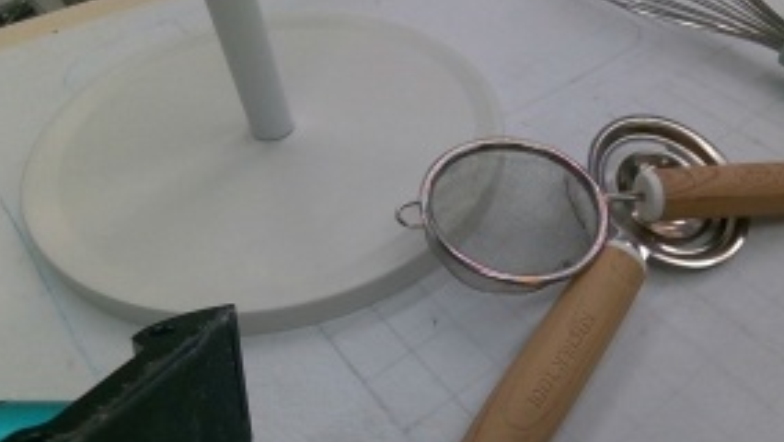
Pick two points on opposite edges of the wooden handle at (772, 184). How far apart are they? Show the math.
Physical size ~ 2.0 cm
Endpoints: (772, 163), (774, 212)
Apparent size = sqrt((774 - 772)**2 + (212 - 163)**2) = 49 px
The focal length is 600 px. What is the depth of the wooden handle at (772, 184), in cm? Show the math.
Depth = focal length * physical size / apparent size = 600 * 2.0 / 49 = 24.5 cm
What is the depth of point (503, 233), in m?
0.245
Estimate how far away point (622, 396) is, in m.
0.200
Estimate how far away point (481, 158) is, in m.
0.257
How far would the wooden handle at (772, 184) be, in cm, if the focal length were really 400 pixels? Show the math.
Depth = focal length * physical size / apparent size = 400 * 2.0 / 49 = 16.3 cm
